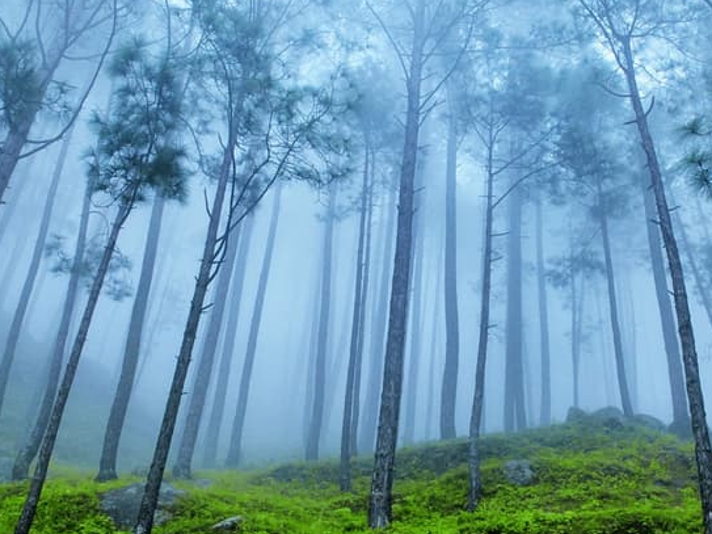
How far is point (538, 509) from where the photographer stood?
9475 millimetres

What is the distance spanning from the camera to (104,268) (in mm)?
9594

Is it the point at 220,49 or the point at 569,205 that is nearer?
the point at 220,49

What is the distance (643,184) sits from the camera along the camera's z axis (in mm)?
20089

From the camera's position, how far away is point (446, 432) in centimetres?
1817

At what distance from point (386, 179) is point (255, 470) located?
506 inches

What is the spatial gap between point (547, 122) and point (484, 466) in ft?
34.0

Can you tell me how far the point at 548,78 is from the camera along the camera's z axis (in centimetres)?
1504

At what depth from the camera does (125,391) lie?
15331 millimetres

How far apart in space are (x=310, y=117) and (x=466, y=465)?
9.35m

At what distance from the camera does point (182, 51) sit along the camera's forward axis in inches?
496

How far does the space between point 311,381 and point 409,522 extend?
2437 cm

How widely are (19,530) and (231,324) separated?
18.9m

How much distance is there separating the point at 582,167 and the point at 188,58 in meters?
12.8

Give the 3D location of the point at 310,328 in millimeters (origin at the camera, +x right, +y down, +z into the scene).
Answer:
(-3822, 5296, 46733)

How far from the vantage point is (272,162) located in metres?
10.9

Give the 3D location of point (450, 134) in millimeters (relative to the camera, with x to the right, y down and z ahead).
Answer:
(4411, -6139, 23679)

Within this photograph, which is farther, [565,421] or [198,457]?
[198,457]

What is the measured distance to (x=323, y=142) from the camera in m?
11.3

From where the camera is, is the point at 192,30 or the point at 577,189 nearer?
the point at 192,30

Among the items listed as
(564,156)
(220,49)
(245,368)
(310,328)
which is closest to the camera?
(220,49)

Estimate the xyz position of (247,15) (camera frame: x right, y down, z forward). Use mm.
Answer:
(-2328, -5485, 11416)

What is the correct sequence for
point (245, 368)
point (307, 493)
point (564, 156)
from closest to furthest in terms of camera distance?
1. point (307, 493)
2. point (564, 156)
3. point (245, 368)
